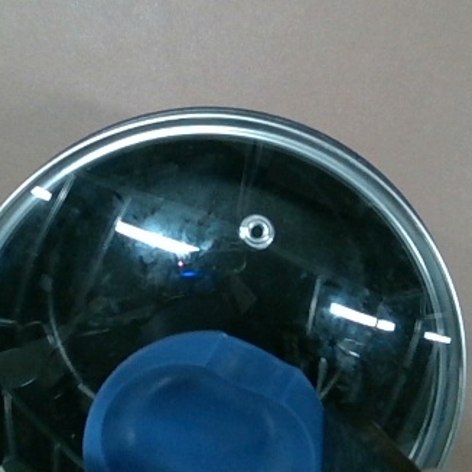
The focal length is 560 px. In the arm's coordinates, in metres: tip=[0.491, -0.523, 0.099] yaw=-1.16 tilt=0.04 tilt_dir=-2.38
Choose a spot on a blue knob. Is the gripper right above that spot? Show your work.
Blue knob: pixel (207, 426)
Where the gripper would land: (168, 398)
Error right in the image ≈ 0.010 m
Error up in the image ≈ 0.006 m, ignoring height (the point only appears below the landing spot because of the viewpoint)
Image right, in the arm's axes = (cos(yaw), sin(yaw)) = (cos(-1.16), sin(-1.16)) = (0.399, -0.917)
Image up, in the arm's axes = (-sin(yaw), cos(yaw)) = (0.917, 0.399)
Move = error right × image right + error up × image up = 0.010 × (0.399, -0.917) + 0.006 × (0.917, 0.399) = (0.009, -0.007) m
Goal = tip + move = (0.491, -0.523) + (0.009, -0.007) = (0.500, -0.530) m
Length of the move = √(0.009² + (-0.007)²) = 0.011 m
Lined up (within 0.02 m)? 0.011 < 0.02, so yes
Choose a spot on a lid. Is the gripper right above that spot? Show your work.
Lid: pixel (214, 231)
Where the gripper would land: (168, 398)
Error right in the image ≈ 0.015 m
Error up in the image ≈ 0.046 m
Image right, in the arm's axes = (cos(yaw), sin(yaw)) = (cos(-1.16), sin(-1.16)) = (0.399, -0.917)
Image up, in the arm's axes = (-sin(yaw), cos(yaw)) = (0.917, 0.399)
Move = error right × image right + error up × image up = 0.015 × (0.399, -0.917) + 0.046 × (0.917, 0.399) = (0.048, 0.005) m
Goal = tip + move = (0.491, -0.523) + (0.048, 0.005) = (0.539, -0.518) m
Length of the move = √(0.048² + 0.005²) = 0.048 m
Lined up (within 0.02 m)? 0.048 ≥ 0.02, so no
